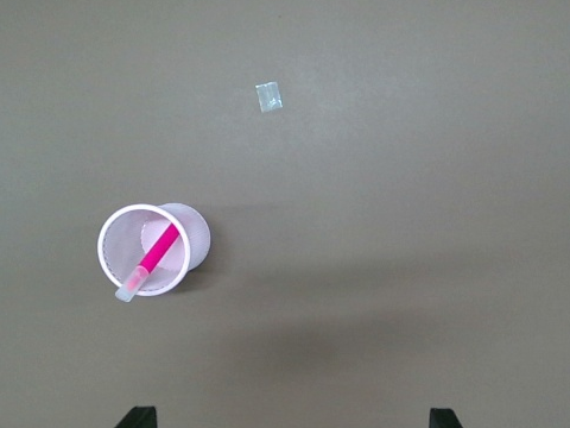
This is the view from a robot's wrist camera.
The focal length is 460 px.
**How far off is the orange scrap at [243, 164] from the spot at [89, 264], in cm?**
No orange scrap in view, so I can't say.

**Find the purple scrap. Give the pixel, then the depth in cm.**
I can't tell, because I don't see any purple scrap.

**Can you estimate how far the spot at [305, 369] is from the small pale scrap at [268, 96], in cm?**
Roughly 32.6cm.

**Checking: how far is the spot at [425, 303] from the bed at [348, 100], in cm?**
The camera can't see the bed from here.

